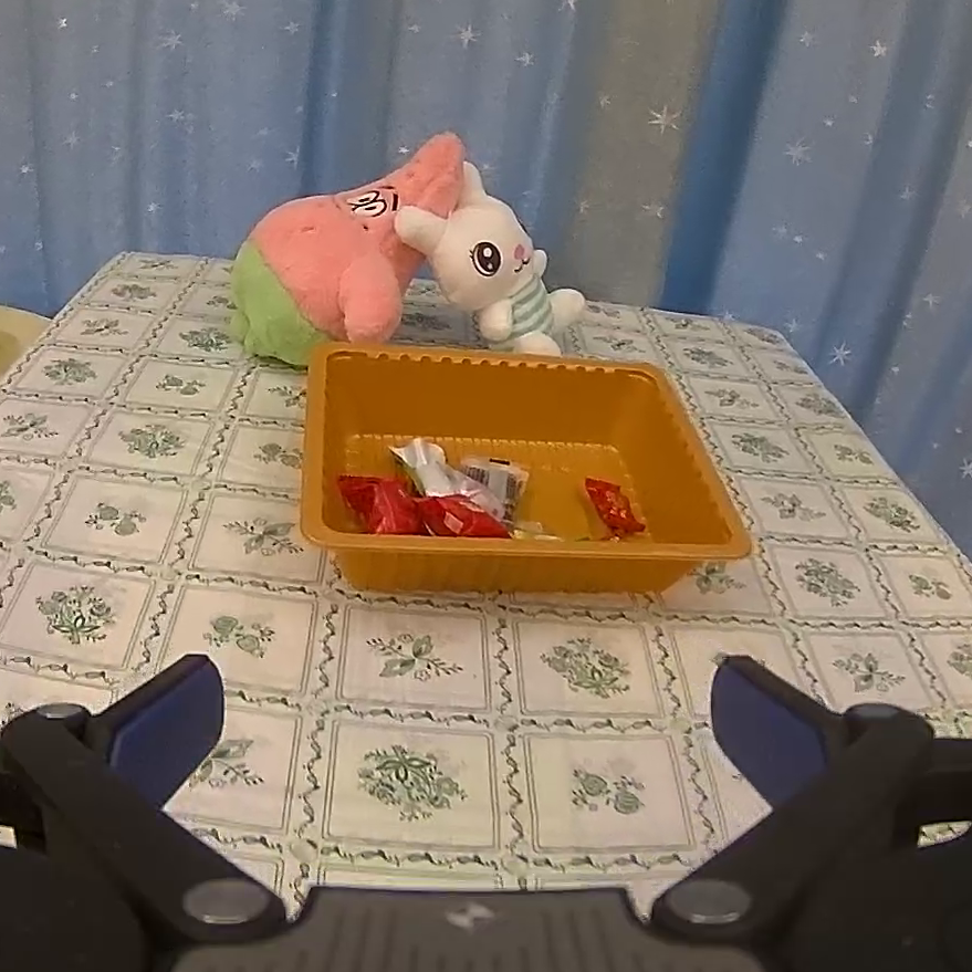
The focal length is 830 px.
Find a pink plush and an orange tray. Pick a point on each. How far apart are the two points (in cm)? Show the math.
Pink plush: pixel (335, 252), depth ≈ 64.4 cm
Orange tray: pixel (575, 421), depth ≈ 63.9 cm
Gap across the image ≈ 23.5 cm
Depth gap = 64.4 - 63.9 = 0.5 cm
Straight-line distance = sqrt(gap across the image^2 + depth gap^2) = sqrt(23.5^2 + 0.5^2) = 23.5 cm
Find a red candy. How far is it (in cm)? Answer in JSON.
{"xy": [612, 507], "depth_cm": 56.9}
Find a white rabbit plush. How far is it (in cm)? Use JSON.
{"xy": [482, 257], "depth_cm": 68.3}
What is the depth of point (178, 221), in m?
1.058
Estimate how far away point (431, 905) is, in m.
0.060
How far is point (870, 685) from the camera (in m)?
0.480
